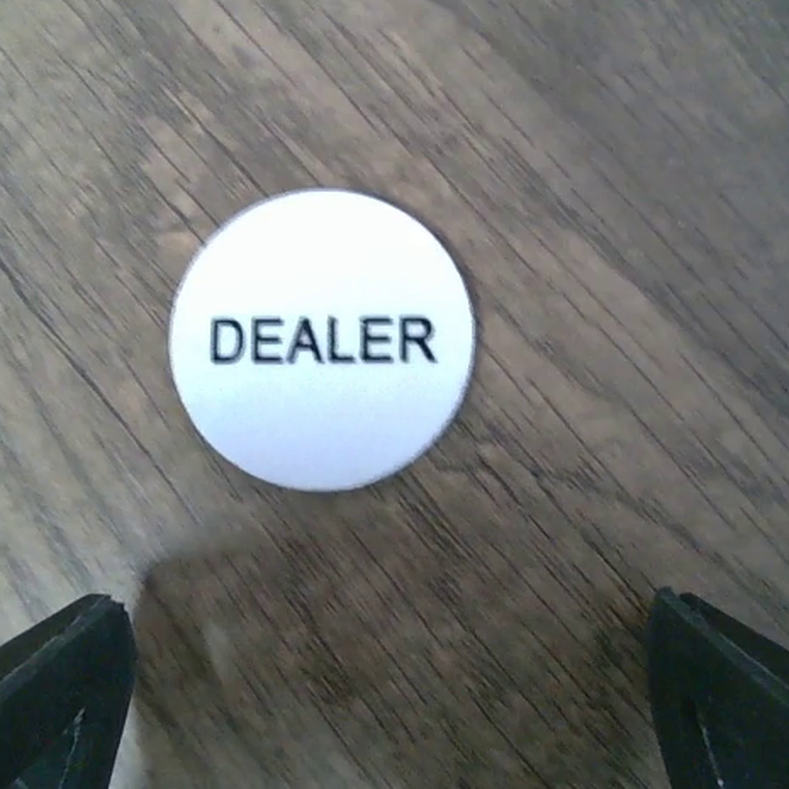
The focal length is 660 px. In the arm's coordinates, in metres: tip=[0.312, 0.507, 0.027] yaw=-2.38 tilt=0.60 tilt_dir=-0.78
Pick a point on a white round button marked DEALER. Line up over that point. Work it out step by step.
White round button marked DEALER: pixel (321, 326)
Going straight down, the gripper lands at: (388, 628)
Error right in the image ≈ -0.010 m
Error up in the image ≈ 0.046 m
Image right, in the arm's axes = (cos(yaw), sin(yaw)) = (cos(-2.38), sin(-2.38)) = (-0.724, -0.690)
Image up, in the arm's axes = (-sin(yaw), cos(yaw)) = (0.690, -0.724)
Move = error right × image right + error up × image up = -0.010 × (-0.724, -0.690) + 0.046 × (0.690, -0.724) = (0.039, -0.026) m
Goal = tip + move = (0.312, 0.507) + (0.039, -0.026) = (0.351, 0.481) m
Distance to move = √(0.039² + (-0.026)²) = 0.047 m
Lined up before moving (within 0.02 m)? 0.047 ≥ 0.02, so no
